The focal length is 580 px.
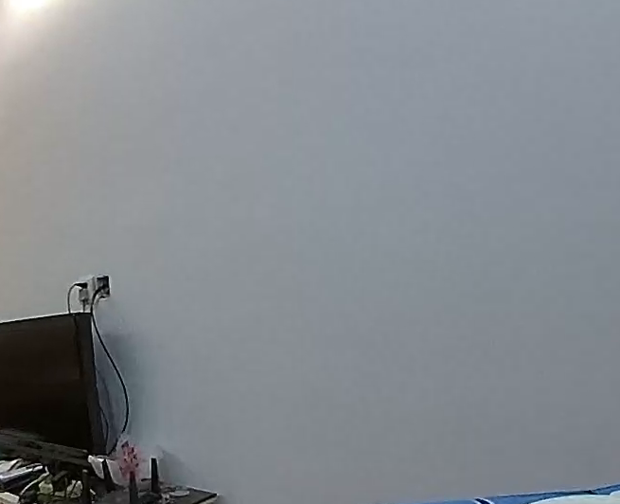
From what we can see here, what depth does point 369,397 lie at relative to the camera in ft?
4.147

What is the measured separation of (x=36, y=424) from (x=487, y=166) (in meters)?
1.652

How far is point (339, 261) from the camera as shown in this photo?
4.356 ft

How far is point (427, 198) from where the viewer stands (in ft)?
3.990

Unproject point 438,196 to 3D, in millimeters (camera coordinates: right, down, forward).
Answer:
(266, -123, 1203)

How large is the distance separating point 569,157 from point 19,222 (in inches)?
77.84

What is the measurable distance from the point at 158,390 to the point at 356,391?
2.171 ft

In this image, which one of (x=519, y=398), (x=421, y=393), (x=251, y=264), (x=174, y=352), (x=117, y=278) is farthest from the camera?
(x=117, y=278)

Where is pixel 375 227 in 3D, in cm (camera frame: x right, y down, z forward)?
(14.2, -5.5, 128.1)

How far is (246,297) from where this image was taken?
1.471 meters

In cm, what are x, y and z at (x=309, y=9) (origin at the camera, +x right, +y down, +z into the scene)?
(0.0, -63.3, 141.3)

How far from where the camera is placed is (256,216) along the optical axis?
1470 millimetres

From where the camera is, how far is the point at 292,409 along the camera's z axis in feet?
4.514

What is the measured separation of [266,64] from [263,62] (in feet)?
0.043

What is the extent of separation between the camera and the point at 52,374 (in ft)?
5.743

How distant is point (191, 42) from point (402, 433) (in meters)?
1.240

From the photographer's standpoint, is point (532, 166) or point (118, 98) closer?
point (532, 166)

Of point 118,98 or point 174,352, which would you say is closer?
point 174,352

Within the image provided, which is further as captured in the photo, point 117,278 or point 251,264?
point 117,278

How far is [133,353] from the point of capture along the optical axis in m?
1.704

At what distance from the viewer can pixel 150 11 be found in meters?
1.756

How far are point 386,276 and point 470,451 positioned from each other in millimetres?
413

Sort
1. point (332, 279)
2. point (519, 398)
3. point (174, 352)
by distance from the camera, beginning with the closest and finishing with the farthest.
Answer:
point (519, 398)
point (332, 279)
point (174, 352)
